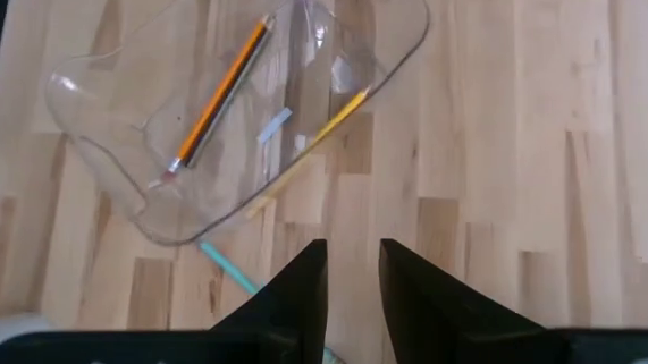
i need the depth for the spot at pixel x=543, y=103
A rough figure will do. About 0.35 m
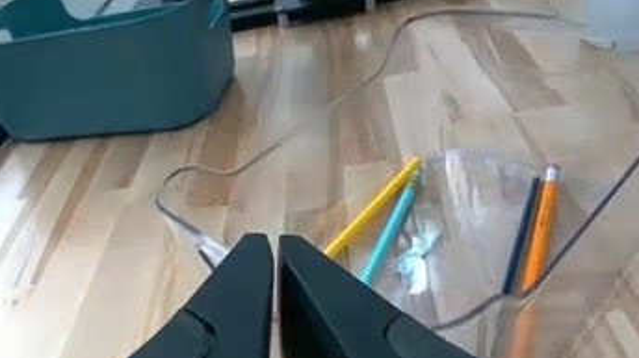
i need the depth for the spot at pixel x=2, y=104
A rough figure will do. About 0.57 m
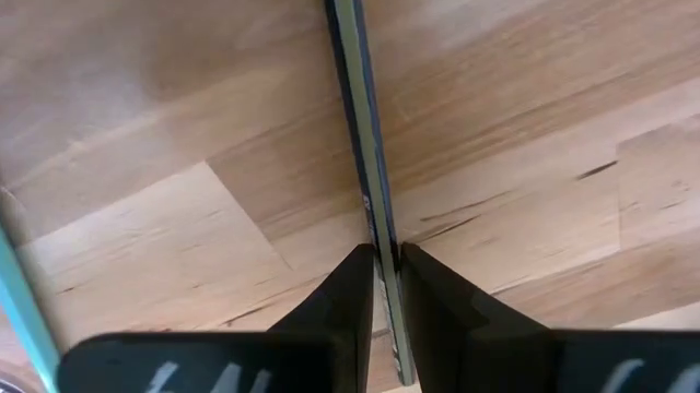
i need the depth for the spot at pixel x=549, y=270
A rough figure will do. About 0.12 m
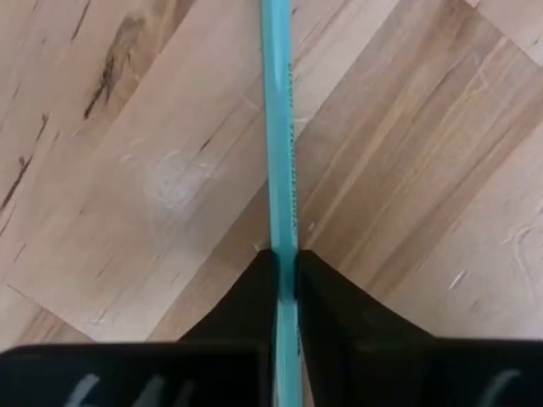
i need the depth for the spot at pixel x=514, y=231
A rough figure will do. About 0.11 m
